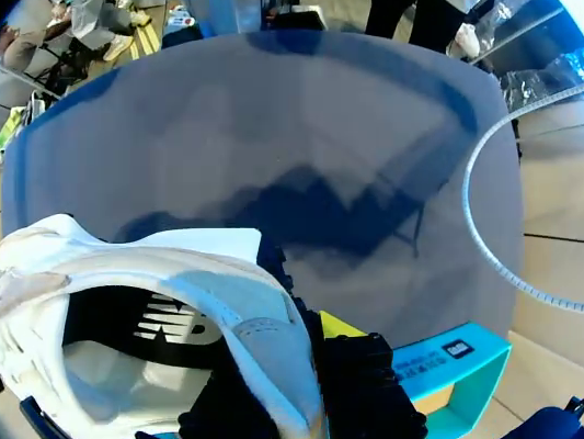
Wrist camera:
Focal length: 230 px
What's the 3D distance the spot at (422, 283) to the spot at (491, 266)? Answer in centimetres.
~22.3 cm.
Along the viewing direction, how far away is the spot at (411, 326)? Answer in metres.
~0.372 m.
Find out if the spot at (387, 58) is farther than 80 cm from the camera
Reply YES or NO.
NO.
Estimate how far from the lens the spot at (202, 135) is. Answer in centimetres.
~33.9 cm.
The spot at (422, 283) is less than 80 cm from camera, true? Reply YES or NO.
YES.
